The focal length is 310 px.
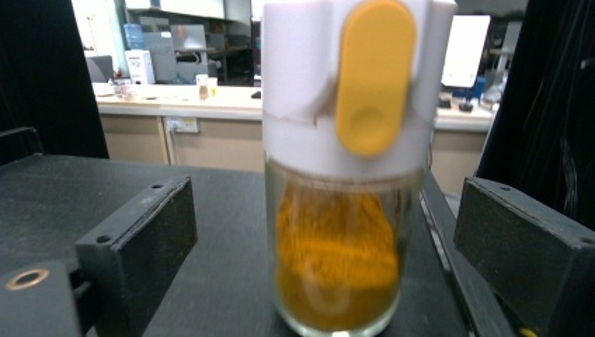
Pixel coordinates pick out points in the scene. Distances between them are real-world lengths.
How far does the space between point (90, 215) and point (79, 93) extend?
0.956 m

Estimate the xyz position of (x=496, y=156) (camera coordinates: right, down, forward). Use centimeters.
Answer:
(84.4, -5.0, 128.8)

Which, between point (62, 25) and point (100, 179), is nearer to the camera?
point (100, 179)

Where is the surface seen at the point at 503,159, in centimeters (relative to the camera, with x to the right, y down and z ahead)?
(87.5, -3.8, 129.0)

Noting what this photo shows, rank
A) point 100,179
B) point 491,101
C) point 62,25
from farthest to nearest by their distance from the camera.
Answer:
1. point 491,101
2. point 62,25
3. point 100,179

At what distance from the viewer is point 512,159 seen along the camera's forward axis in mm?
1289

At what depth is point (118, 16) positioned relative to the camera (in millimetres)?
4012

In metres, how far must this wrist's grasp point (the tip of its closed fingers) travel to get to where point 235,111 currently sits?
1.383

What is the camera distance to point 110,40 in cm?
405.0

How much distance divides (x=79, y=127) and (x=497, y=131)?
158.5cm

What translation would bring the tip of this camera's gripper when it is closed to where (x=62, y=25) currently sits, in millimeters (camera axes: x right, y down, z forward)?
(-722, -439, 807)

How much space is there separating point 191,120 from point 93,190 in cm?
126.5

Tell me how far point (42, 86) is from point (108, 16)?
12.567ft

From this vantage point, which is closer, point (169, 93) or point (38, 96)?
point (38, 96)

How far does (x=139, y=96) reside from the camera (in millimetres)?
1645

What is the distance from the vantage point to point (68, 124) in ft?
3.347

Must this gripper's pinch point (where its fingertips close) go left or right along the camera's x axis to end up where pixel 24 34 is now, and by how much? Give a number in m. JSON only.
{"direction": "left", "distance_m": 0.835}

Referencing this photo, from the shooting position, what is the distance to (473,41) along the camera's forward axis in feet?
5.472

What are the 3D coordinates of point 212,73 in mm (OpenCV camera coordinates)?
(-1183, -1320, 4251)

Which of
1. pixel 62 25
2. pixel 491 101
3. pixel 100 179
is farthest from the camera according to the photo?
pixel 491 101

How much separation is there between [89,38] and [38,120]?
3.777 metres

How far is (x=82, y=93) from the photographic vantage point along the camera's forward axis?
989 mm

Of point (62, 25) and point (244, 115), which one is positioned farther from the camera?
point (244, 115)

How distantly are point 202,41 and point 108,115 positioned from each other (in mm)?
3184

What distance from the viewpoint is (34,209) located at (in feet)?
0.841

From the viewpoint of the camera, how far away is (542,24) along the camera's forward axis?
106.7 cm
